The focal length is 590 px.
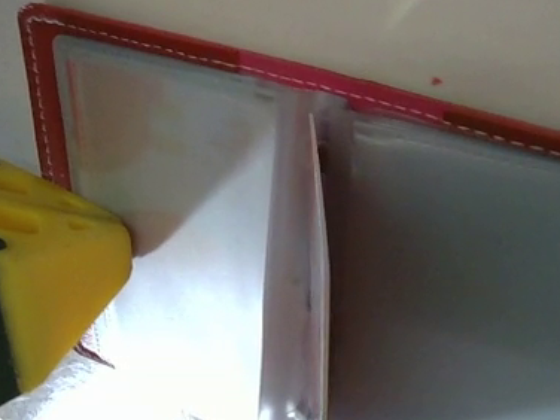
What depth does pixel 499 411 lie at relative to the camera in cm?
11.2

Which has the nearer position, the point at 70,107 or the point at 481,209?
the point at 481,209

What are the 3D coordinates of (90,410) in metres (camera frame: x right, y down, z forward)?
(-0.071, 0.075, 0.216)

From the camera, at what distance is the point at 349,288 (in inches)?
4.72

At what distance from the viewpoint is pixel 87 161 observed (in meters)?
0.15

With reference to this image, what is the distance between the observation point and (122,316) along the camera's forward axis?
6.68 inches

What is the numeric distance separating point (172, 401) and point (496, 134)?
13.3cm

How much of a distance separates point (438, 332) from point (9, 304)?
8.4 cm

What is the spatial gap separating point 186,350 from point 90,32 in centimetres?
8.4

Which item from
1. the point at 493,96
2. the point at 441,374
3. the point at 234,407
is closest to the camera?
the point at 493,96

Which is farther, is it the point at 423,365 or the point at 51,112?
the point at 51,112

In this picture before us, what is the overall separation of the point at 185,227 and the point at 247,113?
0.117 ft

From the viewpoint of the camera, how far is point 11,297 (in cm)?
11.6

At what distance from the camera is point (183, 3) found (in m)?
0.12

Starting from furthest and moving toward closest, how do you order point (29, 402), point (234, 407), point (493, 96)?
point (29, 402) > point (234, 407) > point (493, 96)

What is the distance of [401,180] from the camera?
10.5cm

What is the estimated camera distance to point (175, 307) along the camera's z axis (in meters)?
0.15

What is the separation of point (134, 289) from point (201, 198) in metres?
0.04

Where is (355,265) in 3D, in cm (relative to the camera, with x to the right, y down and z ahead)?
(1.5, 1.1, 11.8)

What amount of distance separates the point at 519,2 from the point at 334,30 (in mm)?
31

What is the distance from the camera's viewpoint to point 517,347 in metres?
0.10

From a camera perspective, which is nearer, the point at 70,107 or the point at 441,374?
the point at 441,374

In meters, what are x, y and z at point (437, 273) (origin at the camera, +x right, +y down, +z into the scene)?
(0.030, 0.012, 0.108)
